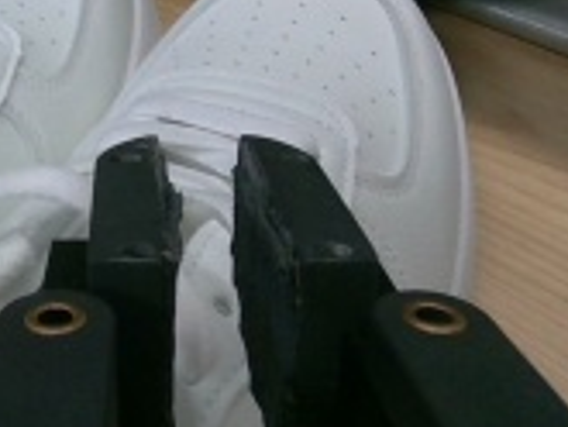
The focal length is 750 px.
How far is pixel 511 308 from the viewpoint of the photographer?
0.710 feet

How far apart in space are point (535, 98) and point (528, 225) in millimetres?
47

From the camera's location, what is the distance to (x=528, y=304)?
0.711 feet

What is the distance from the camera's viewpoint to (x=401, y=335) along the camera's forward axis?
73 millimetres

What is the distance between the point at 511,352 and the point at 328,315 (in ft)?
0.057

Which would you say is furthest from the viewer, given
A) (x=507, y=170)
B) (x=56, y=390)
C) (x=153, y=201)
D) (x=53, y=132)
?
(x=507, y=170)

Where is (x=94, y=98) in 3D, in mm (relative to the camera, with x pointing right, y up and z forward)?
(-53, 32, 203)

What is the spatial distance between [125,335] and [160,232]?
12 millimetres

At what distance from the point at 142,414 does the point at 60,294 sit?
16mm

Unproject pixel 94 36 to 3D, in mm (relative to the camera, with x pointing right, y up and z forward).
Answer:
(-55, 51, 209)

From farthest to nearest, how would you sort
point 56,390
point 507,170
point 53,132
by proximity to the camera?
1. point 507,170
2. point 53,132
3. point 56,390

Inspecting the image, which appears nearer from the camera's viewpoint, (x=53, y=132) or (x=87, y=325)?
(x=87, y=325)

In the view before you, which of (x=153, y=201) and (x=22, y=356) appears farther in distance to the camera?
(x=153, y=201)

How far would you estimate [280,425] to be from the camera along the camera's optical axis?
81mm

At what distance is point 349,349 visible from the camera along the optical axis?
80mm

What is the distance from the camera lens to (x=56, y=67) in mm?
199

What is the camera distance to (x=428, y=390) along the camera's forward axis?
0.216ft

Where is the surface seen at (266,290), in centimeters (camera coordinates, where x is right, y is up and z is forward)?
(-0.2, -0.9, 8.8)

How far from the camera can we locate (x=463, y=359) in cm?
7.0

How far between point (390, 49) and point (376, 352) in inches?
4.94

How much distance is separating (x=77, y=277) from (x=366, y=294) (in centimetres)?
3.3

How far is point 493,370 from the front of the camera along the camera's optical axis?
0.069 metres
